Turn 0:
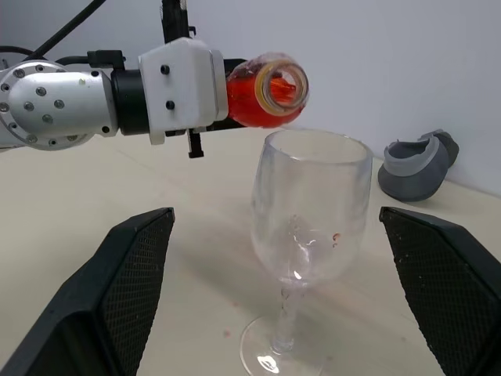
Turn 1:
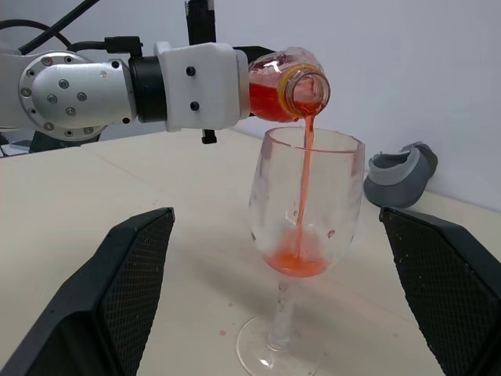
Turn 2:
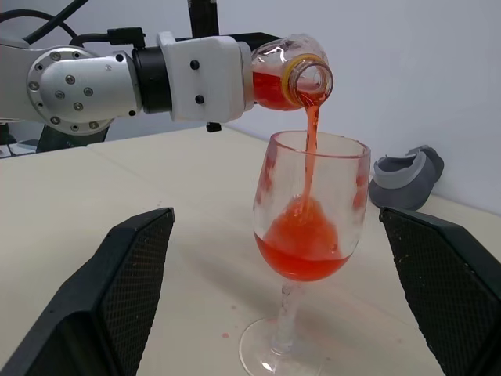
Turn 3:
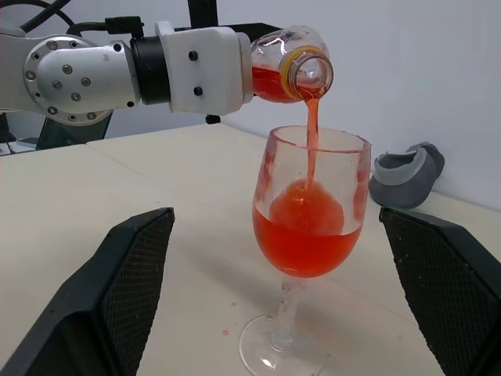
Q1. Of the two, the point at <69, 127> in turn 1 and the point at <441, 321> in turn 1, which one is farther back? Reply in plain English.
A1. The point at <69, 127> in turn 1, it's more distant.

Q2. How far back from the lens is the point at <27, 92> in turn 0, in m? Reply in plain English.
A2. 0.181 meters.

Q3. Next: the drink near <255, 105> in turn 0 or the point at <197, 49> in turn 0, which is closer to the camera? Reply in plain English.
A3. That's the point at <197, 49> in turn 0.

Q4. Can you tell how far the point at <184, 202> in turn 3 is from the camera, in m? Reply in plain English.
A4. The point at <184, 202> in turn 3 sits about 0.467 meters away.

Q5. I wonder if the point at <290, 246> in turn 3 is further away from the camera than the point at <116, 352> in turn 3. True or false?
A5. True.

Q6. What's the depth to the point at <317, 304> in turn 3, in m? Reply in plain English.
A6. Roughly 0.305 meters from the viewpoint.

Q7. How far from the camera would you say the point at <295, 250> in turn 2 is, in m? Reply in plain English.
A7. About 0.173 meters from the camera.

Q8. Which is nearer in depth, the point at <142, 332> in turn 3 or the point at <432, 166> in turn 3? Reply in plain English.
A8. The point at <142, 332> in turn 3 is closer to the camera.

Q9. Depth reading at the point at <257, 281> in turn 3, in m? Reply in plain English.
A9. Roughly 0.327 meters from the viewpoint.

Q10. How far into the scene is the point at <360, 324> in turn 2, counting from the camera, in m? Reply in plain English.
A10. Close to 0.291 meters.

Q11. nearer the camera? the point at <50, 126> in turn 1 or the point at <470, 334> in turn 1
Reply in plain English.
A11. Should be the point at <470, 334> in turn 1.

